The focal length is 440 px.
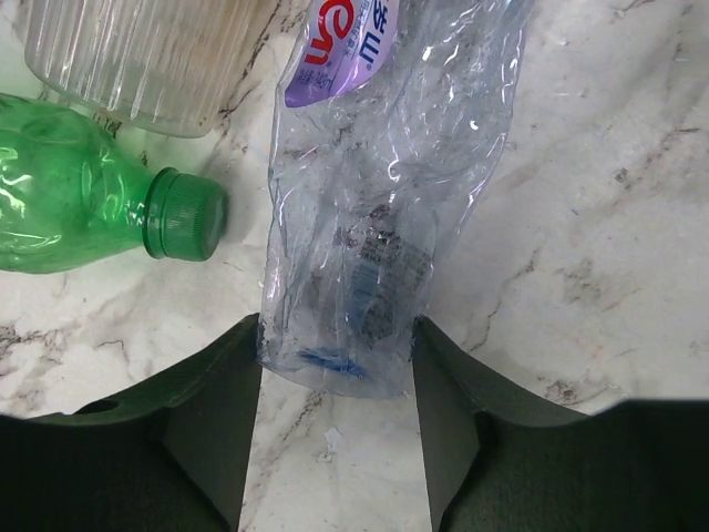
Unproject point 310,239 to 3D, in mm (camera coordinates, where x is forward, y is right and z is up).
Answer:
(145, -16, 11)

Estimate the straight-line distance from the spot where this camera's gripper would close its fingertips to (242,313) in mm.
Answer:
51

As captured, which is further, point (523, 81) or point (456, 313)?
point (456, 313)

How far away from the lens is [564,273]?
14.5 centimetres

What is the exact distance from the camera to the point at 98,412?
0.228 ft

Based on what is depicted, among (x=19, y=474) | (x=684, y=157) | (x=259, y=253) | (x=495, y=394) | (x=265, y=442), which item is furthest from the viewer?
(x=265, y=442)

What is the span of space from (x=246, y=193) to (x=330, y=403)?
91mm

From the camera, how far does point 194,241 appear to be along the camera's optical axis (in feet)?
0.48

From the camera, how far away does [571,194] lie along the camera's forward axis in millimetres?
138

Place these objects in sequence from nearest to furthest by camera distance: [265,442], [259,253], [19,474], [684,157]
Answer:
[19,474], [684,157], [259,253], [265,442]

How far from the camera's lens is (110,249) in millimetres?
150

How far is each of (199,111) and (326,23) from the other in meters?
0.05

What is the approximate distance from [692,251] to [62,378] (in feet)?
0.89

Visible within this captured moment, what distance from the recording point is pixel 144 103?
0.12 metres

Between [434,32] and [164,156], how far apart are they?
10.9 centimetres

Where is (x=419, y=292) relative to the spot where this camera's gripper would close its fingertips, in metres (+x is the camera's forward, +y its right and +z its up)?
(0.002, 0.028, 0.012)

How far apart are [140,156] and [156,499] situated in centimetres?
14.1

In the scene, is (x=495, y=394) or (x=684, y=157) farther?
(x=684, y=157)

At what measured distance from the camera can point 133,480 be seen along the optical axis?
0.06 meters

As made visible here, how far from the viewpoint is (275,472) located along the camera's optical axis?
0.20m

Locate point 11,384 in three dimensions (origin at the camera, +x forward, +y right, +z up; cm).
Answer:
(22.3, -18.0, -5.8)

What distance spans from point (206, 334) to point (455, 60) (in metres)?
0.14

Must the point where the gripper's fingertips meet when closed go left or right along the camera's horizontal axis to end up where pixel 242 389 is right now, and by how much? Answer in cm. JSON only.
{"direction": "left", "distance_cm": 2.5}

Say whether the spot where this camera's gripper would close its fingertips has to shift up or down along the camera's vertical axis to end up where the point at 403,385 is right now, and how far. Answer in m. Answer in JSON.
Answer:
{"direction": "down", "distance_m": 0.026}

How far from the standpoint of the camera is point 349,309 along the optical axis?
14.3cm

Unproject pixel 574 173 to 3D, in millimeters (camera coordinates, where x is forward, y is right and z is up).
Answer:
(136, 68, 31)

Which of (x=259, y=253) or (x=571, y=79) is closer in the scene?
(x=571, y=79)
